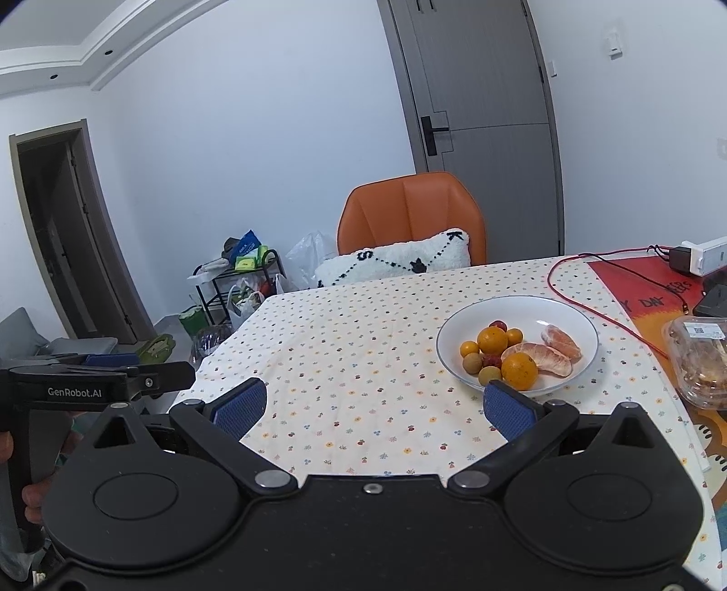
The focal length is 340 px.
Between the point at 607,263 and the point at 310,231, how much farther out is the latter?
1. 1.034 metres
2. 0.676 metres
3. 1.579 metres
3

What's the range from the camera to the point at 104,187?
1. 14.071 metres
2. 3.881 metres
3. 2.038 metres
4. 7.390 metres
3

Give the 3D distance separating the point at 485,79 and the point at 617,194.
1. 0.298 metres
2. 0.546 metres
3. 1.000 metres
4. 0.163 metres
3

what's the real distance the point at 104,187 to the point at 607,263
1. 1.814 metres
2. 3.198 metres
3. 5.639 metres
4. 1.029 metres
2

